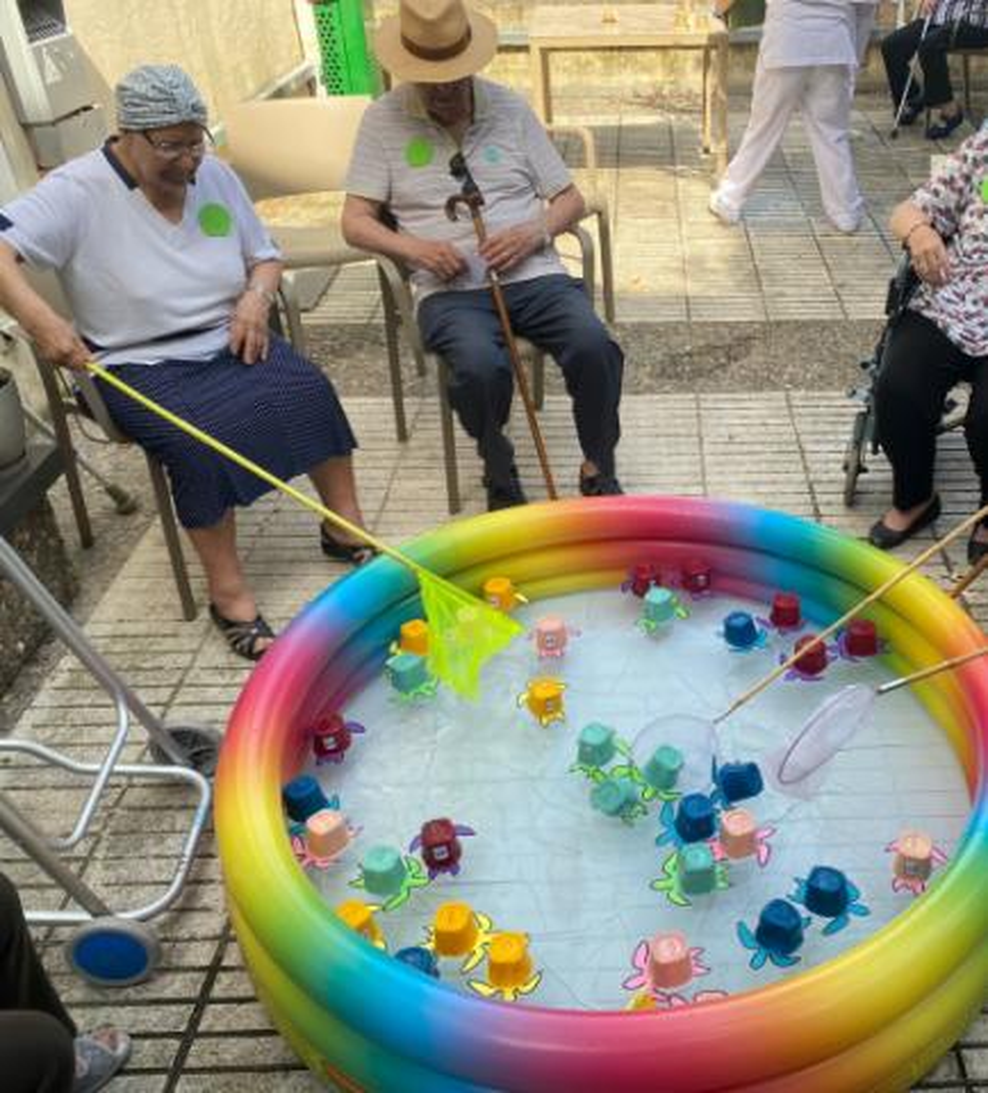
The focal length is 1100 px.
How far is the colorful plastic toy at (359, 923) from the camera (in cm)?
215.4
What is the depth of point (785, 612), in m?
2.94
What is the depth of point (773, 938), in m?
2.12
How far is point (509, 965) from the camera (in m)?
2.10
